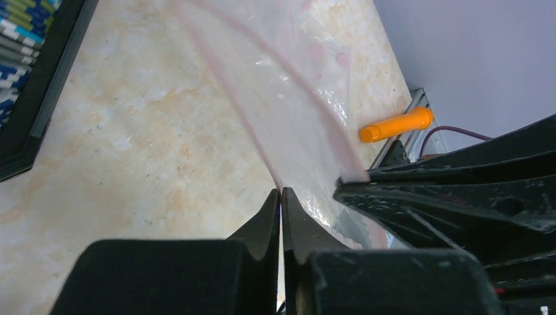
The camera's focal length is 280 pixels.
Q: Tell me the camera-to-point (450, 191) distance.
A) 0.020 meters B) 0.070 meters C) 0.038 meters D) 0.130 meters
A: D
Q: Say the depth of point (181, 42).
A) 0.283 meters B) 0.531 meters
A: A
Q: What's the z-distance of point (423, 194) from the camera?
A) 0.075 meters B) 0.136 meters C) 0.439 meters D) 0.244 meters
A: B
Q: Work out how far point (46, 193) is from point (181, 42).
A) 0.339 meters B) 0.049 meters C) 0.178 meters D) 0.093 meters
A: C
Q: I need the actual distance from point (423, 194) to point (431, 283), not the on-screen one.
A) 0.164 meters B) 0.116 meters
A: B
